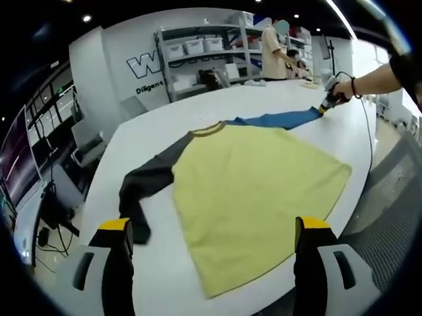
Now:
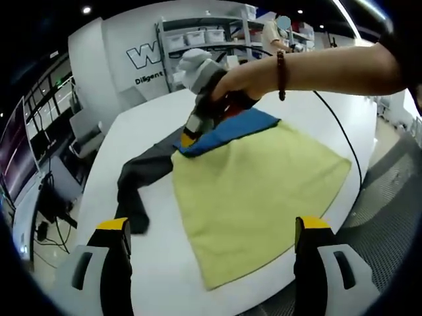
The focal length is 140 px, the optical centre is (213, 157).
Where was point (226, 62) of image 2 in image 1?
[225, 71]
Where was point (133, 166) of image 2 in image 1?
[134, 177]
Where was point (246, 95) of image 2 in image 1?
moved
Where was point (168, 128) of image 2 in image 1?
[169, 138]
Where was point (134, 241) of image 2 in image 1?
[135, 248]
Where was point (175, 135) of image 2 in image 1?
[175, 146]
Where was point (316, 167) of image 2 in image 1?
[316, 175]
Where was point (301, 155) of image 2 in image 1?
[300, 163]
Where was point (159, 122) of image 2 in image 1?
[159, 132]
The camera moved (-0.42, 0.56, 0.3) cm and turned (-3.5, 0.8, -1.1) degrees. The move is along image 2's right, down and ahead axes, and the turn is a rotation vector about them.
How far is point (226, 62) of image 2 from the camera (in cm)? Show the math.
In image 1: (225, 71)
Lens distortion: too large to triangulate
Depth by eye ≈ 209.1 cm
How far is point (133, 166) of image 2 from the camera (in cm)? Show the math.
In image 1: (134, 177)
Lens distortion: too large to triangulate
Depth by eye ≈ 31.5 cm
